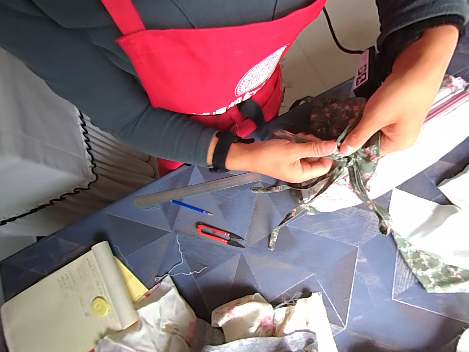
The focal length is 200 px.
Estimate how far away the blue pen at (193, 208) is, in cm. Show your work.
Opposite edges: (170, 200), (212, 214)
True size parallel to the image plane ≈ 10.9 cm
Size in pixels = √((212 − 170)² + (214 − 200)²) = 44 px
Distance from the camera = focal length × true size ÷ size in pixels = 200 × 10.9 ÷ 44 = 49.5 cm
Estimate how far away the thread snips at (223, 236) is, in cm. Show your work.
Opposite edges: (196, 229), (244, 246)
True size parallel to the image plane ≈ 12.2 cm
Size in pixels = √((244 − 196)² + (246 − 229)²) = 51 px
Distance from the camera = focal length × true size ÷ size in pixels = 200 × 12.2 ÷ 51 = 47.8 cm
